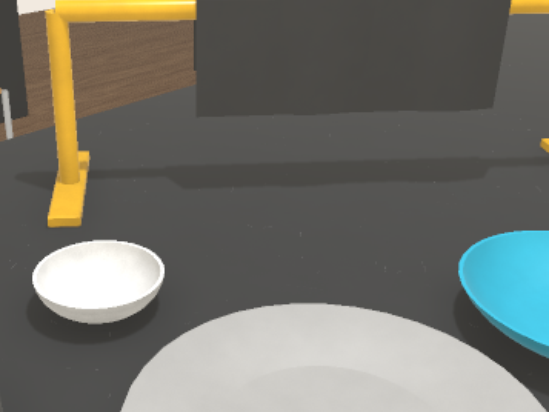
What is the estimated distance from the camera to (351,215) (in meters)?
0.73

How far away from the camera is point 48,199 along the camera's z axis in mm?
734

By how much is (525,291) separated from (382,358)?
16.0cm

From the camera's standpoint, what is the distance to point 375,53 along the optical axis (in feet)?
2.39

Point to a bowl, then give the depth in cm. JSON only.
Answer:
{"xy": [99, 280], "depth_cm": 59.6}

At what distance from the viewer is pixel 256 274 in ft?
2.06

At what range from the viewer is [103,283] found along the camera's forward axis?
0.59 m

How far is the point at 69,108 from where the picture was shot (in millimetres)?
706

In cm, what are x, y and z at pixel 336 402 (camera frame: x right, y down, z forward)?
(3.8, 12.4, 48.5)

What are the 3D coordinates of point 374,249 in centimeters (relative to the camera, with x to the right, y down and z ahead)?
(8.6, 3.8, 67.5)

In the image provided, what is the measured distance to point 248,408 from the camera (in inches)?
18.67

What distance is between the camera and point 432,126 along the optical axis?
3.159 ft
